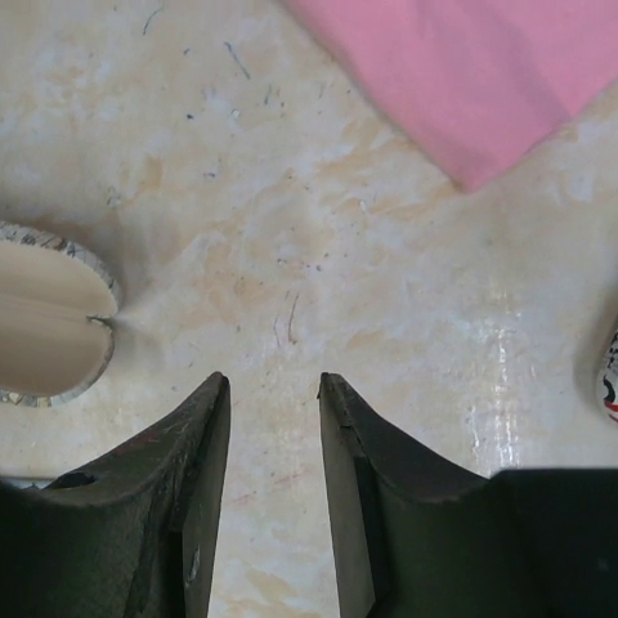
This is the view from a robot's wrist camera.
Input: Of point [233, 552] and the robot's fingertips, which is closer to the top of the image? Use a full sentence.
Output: The robot's fingertips are nearer the top of the image than point [233, 552].
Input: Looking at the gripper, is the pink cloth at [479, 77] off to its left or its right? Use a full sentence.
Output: The pink cloth at [479, 77] is positioned to the gripper's right.
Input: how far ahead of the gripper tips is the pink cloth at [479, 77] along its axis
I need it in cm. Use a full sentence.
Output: In the gripper's forward direction, the gap from the tips to the pink cloth at [479, 77] measures 14.4 cm.
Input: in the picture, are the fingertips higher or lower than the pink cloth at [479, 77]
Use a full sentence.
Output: The fingertips are lower in the picture.
